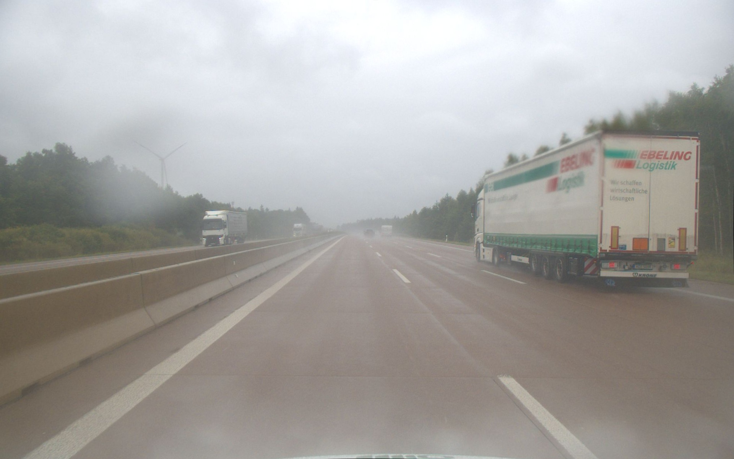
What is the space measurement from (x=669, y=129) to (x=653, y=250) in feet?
9.09

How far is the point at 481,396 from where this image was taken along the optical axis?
225 inches

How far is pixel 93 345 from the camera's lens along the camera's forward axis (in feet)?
23.1

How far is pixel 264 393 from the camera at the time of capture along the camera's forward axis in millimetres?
5826

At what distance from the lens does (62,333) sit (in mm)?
6706

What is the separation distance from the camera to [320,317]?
1069cm

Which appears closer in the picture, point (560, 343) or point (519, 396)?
point (519, 396)

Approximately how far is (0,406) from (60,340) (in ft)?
4.73

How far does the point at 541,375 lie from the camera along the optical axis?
6651mm

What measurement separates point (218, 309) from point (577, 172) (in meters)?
10.9

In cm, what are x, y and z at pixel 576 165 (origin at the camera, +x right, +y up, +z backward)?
(492, 138, -1493)

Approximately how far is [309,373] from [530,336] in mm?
4062

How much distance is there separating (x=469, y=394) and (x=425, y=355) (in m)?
1.85

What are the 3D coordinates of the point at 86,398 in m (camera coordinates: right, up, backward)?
(-2.56, -1.46, -5.50)

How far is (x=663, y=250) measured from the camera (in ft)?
48.4

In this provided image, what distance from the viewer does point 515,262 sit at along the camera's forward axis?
25.3 meters

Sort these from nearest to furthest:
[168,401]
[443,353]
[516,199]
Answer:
[168,401], [443,353], [516,199]

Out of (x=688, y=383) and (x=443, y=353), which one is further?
(x=443, y=353)

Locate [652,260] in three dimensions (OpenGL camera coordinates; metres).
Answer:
(6.47, -0.77, -14.28)

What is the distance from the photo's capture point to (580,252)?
1517 cm

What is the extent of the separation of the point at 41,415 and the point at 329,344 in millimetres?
3776

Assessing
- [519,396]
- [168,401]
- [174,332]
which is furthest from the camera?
[174,332]
